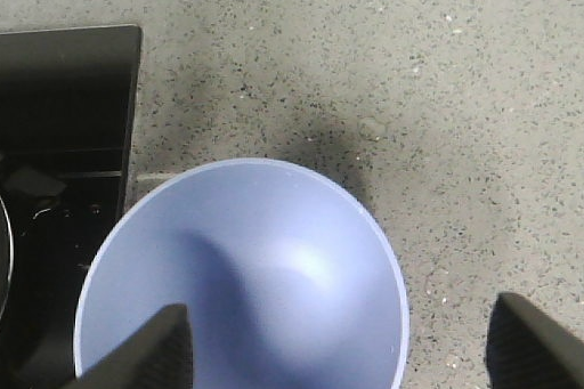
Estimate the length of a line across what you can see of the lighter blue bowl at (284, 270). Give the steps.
True size ≈ 14.9 cm
Opposite edges: (76, 315), (407, 315)
Size in pixels = 407 - 76 = 331 px
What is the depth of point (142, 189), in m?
0.35
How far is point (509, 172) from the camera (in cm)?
33.0
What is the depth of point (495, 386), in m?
0.11
